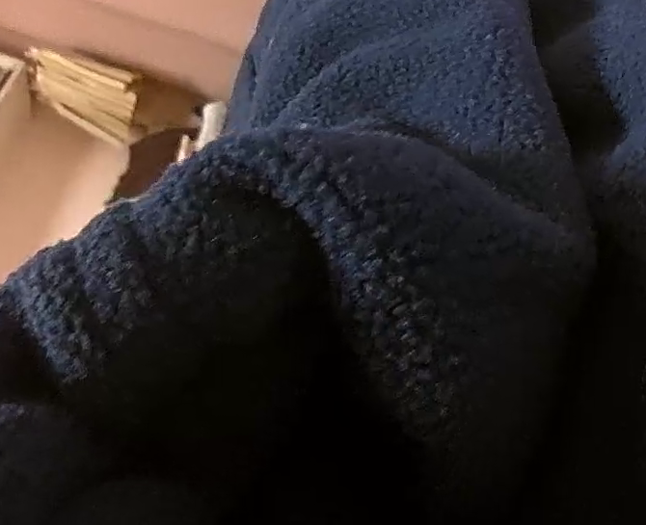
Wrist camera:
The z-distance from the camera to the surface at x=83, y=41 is 1.75 meters.
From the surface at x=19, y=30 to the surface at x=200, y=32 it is 0.71 meters.
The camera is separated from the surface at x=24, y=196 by 1.81 meters.
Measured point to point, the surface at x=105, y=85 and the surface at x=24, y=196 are 0.47 meters apart.
